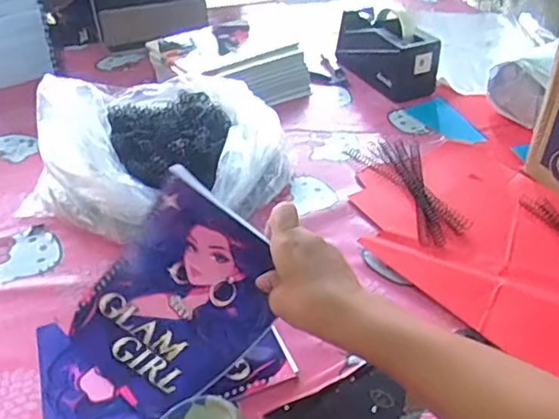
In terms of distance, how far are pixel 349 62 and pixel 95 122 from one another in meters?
0.490

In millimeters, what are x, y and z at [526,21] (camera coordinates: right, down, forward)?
(515, -393, 1175)

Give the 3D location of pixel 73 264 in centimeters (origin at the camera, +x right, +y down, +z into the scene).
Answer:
(-21.4, 5.7, 62.5)

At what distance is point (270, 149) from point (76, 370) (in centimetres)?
32.2

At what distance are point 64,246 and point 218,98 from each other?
26.1 centimetres

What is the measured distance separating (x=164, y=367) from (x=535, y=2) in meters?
2.056

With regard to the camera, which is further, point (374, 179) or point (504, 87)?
point (504, 87)

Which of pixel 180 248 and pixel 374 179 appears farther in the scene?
pixel 374 179

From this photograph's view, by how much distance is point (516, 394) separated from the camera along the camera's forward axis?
0.332 m

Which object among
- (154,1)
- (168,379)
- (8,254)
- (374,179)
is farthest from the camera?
(154,1)

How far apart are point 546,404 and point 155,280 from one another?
0.339m

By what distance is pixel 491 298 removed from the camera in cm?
54.7

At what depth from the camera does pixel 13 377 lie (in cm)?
51.1

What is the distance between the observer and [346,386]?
1.601 ft

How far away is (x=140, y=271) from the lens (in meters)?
0.533

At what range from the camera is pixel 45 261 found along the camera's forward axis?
2.072 feet

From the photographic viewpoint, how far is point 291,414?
1.538ft

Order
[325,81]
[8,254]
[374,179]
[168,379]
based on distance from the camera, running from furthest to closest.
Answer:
1. [325,81]
2. [374,179]
3. [8,254]
4. [168,379]

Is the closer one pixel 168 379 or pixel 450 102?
pixel 168 379

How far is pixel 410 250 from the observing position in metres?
0.610

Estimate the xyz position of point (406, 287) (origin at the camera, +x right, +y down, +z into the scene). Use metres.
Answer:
(0.127, 0.078, 0.573)

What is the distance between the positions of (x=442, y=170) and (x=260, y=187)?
0.811 ft

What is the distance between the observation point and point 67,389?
494 mm
